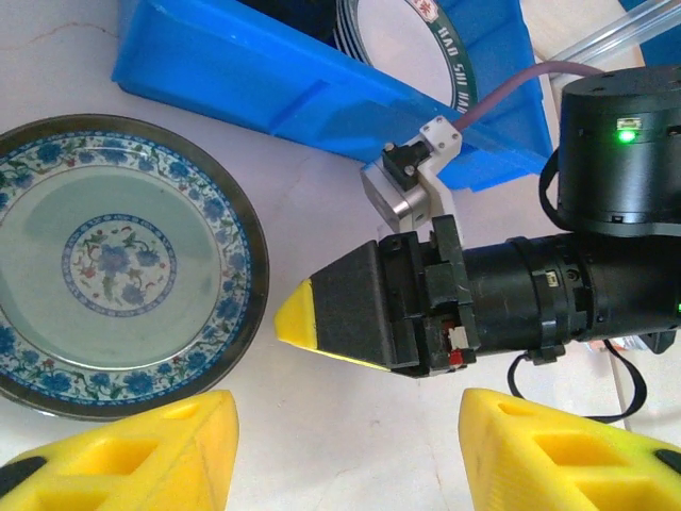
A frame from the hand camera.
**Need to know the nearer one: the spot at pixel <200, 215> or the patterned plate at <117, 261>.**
the patterned plate at <117, 261>

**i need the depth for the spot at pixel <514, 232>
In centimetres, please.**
51 cm

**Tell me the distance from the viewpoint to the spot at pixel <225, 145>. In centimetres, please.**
27 cm

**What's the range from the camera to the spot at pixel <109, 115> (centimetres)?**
21 cm

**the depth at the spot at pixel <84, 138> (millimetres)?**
208 mm

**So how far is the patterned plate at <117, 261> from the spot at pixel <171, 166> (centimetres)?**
6 cm

